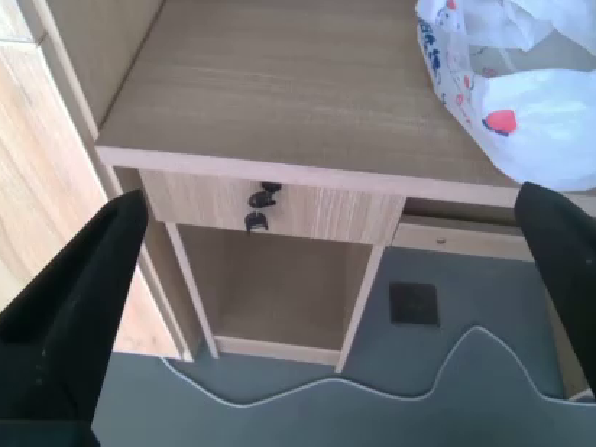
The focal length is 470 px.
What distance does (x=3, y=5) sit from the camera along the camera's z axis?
338 mm

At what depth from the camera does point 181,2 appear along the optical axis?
584mm

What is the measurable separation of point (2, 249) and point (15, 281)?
0.093 meters

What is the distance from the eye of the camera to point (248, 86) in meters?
0.500

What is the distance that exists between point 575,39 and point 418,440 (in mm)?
740

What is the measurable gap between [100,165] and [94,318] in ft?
1.376

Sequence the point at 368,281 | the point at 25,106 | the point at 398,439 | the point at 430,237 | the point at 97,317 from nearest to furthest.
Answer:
the point at 97,317 → the point at 25,106 → the point at 430,237 → the point at 368,281 → the point at 398,439

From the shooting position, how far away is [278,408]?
0.948m

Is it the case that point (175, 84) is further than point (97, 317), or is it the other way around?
point (175, 84)

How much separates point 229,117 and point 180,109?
5.1 centimetres

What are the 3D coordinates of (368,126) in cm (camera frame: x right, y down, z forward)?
(7.1, -9.4, 47.4)

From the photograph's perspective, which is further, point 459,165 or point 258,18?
point 258,18

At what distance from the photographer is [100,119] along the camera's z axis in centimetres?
45.7

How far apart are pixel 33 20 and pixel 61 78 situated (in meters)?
0.053

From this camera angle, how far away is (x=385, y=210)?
19.65 inches

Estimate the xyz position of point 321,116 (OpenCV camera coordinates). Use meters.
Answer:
(0.025, -0.106, 0.479)

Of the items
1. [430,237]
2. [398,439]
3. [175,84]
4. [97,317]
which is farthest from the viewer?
[398,439]

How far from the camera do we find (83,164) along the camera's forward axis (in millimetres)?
470

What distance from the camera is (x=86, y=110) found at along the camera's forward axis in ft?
1.425

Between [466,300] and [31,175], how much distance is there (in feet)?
3.018

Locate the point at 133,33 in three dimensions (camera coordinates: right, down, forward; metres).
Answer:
(-0.175, -0.204, 0.512)

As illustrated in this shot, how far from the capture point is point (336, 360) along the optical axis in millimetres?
955
